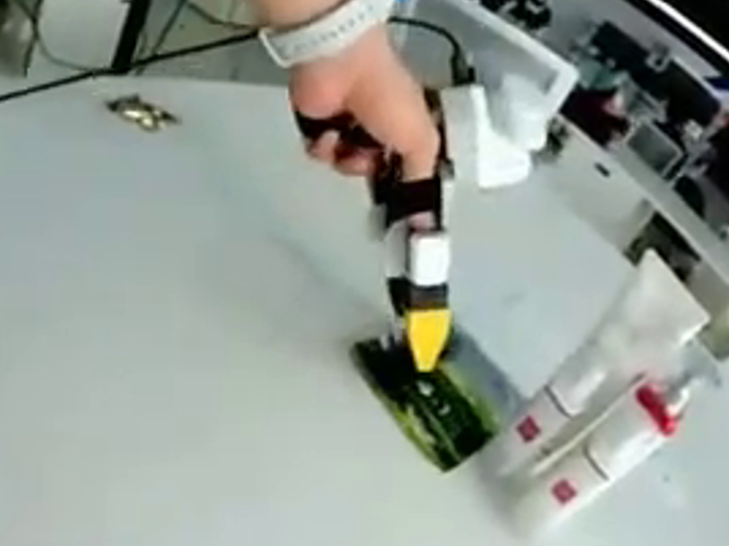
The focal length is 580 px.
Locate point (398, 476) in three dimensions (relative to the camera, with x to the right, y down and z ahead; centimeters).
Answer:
(2.5, 12.5, 34.4)

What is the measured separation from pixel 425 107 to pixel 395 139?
28 millimetres

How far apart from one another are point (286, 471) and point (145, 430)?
8.2cm

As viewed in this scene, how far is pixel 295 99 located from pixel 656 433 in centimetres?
30.0

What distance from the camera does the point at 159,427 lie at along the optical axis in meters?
0.280

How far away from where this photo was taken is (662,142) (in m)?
3.913

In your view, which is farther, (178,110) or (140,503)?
(178,110)

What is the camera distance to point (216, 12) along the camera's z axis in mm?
3432

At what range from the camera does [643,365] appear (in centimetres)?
34.4

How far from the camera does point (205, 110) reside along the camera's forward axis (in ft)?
1.992

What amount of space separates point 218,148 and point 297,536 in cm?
39.7

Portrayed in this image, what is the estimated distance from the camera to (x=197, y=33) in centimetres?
312.2

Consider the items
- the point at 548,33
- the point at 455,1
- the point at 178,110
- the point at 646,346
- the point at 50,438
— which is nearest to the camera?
the point at 50,438

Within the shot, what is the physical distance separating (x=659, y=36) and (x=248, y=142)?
554.6cm

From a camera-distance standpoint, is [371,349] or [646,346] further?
[371,349]

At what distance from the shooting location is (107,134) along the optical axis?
472 mm

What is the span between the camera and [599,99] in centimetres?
233.0

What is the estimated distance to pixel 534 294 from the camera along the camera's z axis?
67.6cm

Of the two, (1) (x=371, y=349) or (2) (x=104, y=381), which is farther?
(1) (x=371, y=349)

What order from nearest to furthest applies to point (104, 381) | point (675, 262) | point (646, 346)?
point (104, 381), point (646, 346), point (675, 262)

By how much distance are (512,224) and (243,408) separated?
0.605 m

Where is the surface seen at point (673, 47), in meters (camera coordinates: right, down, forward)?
(3.070, -2.124, 4.650)

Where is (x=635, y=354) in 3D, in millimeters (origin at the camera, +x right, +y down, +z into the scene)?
(181, 48, 347)
